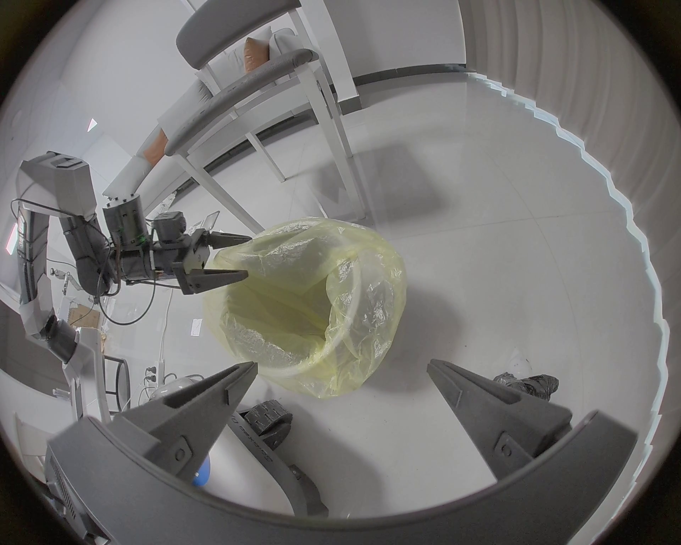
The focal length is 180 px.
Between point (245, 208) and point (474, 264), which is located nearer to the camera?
point (474, 264)

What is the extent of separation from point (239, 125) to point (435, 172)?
0.583 m

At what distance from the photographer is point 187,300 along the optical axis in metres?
0.698

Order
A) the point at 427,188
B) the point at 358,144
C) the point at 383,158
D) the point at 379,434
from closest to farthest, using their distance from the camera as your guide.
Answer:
the point at 379,434
the point at 427,188
the point at 383,158
the point at 358,144

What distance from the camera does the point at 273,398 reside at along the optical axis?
1.343 feet

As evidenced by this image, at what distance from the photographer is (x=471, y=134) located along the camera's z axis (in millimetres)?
558

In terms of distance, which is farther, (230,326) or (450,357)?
(450,357)

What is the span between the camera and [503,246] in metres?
0.370

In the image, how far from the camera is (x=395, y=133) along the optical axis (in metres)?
0.694

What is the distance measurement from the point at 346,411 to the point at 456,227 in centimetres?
52.8

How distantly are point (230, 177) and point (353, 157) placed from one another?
3.028 ft

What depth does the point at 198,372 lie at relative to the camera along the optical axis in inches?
20.53

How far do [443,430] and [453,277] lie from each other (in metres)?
0.336

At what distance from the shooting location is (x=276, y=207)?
0.723 meters

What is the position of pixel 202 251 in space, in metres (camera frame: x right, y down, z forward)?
(-0.202, -0.031, 0.229)

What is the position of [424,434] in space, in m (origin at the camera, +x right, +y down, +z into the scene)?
(0.174, 0.331, 0.280)

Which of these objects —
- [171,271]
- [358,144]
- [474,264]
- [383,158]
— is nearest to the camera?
[171,271]

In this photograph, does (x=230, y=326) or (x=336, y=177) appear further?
(x=336, y=177)

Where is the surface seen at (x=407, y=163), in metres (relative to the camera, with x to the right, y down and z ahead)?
(0.247, -0.402, 0.587)

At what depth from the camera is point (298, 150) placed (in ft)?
2.925

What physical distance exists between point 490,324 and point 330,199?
605 millimetres

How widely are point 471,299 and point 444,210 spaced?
0.860 ft

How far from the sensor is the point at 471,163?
501 millimetres
